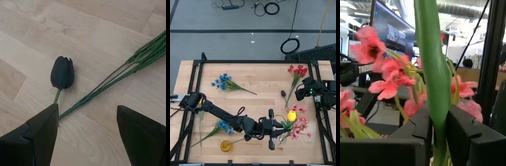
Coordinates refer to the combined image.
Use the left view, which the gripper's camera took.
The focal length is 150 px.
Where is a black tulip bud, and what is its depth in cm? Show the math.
Location: (63, 73)
Opposite edges: (62, 56), (62, 88)
Apparent size = 88 − 56 = 32 px
Real size ≈ 4.4 cm
Depth = focal length × real size / apparent size = 150 × 4.4 / 32 = 20.6 cm
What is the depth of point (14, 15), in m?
0.292
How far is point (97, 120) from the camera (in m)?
0.207
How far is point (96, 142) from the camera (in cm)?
20.2
